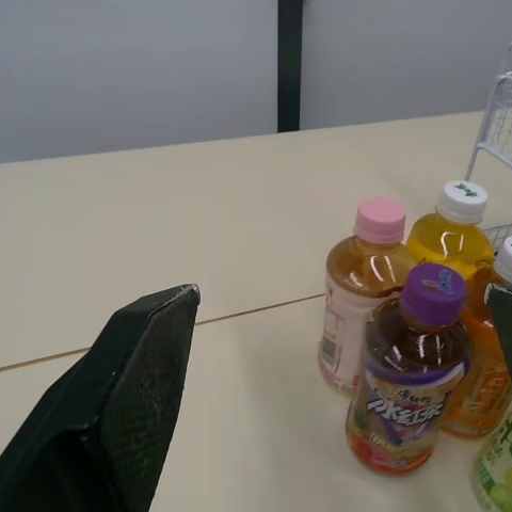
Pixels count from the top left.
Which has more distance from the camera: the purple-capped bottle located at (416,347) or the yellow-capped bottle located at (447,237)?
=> The yellow-capped bottle
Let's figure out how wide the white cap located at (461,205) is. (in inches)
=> 1.1 in
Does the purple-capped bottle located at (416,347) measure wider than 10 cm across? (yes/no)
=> No
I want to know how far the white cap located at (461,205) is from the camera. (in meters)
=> 0.259 m
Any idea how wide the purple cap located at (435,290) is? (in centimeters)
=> 2.8 cm
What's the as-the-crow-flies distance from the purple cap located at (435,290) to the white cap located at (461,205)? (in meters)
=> 0.085 m
